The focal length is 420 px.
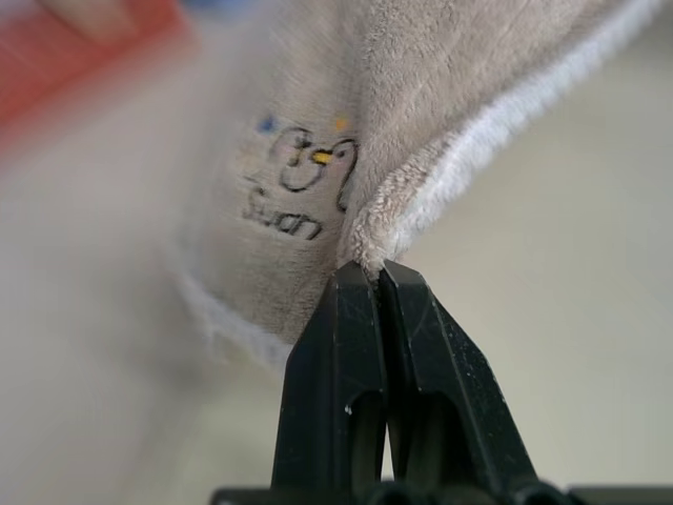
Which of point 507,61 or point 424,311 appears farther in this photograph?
point 507,61

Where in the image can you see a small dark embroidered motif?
(299, 180)

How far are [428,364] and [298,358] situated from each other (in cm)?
2.1

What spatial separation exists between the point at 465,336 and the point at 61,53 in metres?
0.358

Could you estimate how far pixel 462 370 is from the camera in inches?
2.50

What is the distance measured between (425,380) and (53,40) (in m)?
0.361

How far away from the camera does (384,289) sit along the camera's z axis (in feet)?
0.267

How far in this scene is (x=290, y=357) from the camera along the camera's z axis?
6.8cm

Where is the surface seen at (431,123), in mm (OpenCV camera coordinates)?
(27, -37, 115)

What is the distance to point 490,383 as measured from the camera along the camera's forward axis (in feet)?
0.208

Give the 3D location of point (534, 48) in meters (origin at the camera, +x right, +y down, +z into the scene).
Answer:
(0.059, -0.061, 0.121)

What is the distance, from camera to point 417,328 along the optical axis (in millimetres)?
68

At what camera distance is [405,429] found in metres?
0.065

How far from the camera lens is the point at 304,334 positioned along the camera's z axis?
72mm

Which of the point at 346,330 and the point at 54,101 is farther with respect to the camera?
the point at 54,101

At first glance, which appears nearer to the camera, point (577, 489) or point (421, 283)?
point (577, 489)

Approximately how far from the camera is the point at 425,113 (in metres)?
0.117

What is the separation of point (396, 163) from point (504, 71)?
0.046 m
